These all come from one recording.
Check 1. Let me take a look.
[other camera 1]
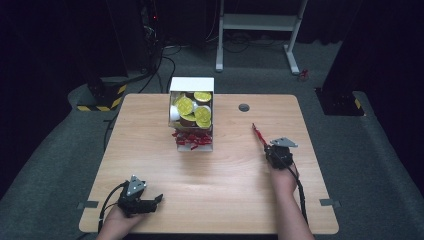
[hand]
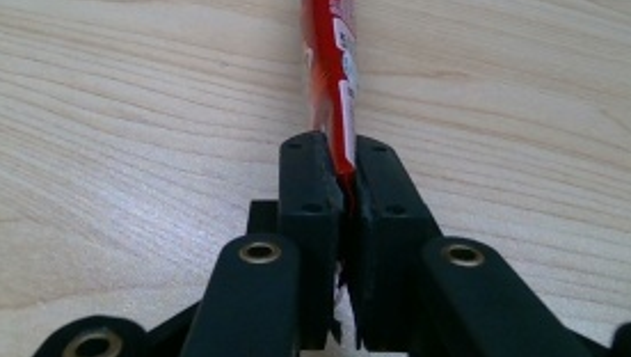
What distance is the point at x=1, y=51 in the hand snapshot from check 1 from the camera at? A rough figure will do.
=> Somewhere near 6 inches.
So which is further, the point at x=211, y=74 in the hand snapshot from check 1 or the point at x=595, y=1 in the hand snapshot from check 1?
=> I think the point at x=595, y=1 in the hand snapshot from check 1.
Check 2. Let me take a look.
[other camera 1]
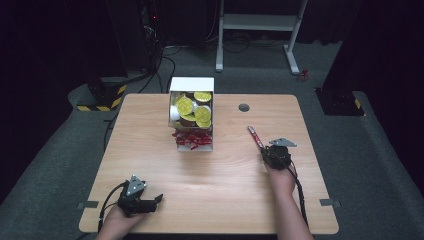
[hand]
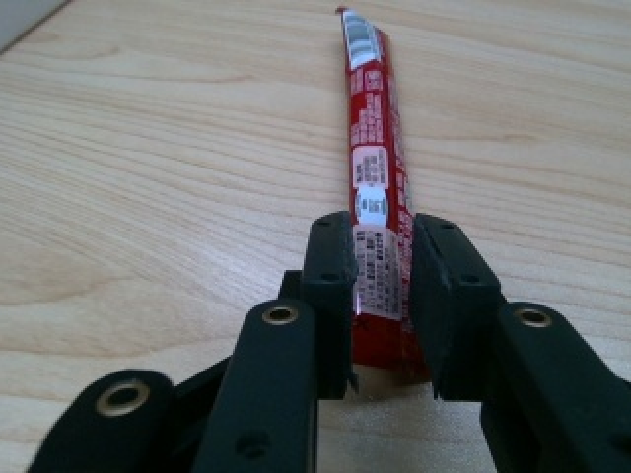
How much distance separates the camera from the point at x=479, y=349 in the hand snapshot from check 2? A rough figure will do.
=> Roughly 3 inches from the viewpoint.
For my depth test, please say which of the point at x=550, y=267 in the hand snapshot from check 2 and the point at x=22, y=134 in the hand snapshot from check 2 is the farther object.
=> The point at x=22, y=134 in the hand snapshot from check 2 is further.
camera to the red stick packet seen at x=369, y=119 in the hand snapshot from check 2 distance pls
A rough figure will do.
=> Looks like 5 inches.
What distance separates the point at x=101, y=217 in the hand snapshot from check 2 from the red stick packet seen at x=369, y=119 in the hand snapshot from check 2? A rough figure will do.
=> Around 4 inches.
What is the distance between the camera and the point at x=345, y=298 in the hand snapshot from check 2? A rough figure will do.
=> It's roughly 3 inches from the lens.
